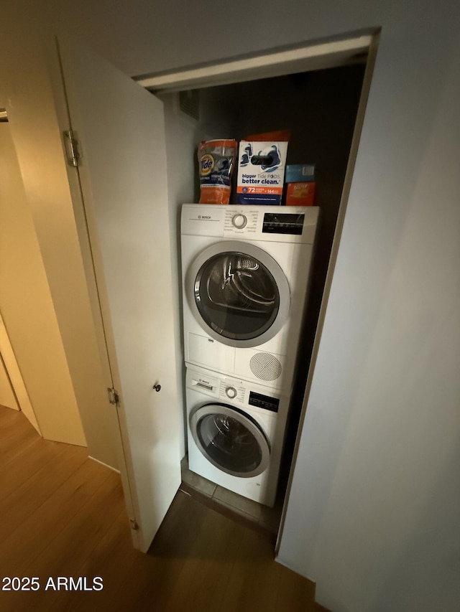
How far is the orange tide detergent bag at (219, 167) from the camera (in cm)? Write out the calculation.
Edges: (217, 139), (215, 204)
Physical size ~ 28.5 cm
Apparent size = sqrt((217 - 215)**2 + (204 - 139)**2) = 65 px
Focal length ~ 240 px
Distance = focal length * physical size / apparent size = 240 * 28.5 / 65 = 105.2 cm
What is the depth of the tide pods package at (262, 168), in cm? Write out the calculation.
Edges: (263, 133), (260, 205)
Physical size ~ 28.5 cm
Apparent size = sqrt((263 - 260)**2 + (205 - 133)**2) = 72 px
Distance = focal length * physical size / apparent size = 240 * 28.5 / 72 = 95.0 cm
